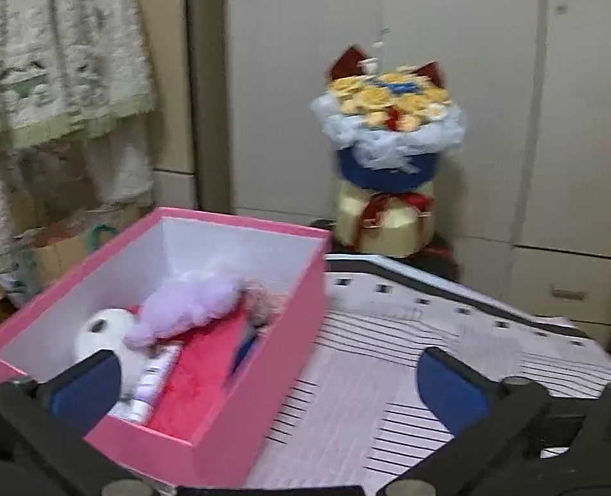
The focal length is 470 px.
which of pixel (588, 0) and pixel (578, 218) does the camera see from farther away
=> Pixel (578, 218) is the farther one.
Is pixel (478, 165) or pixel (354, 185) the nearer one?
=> Pixel (354, 185) is nearer the lens.
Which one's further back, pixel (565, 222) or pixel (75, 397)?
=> Pixel (565, 222).
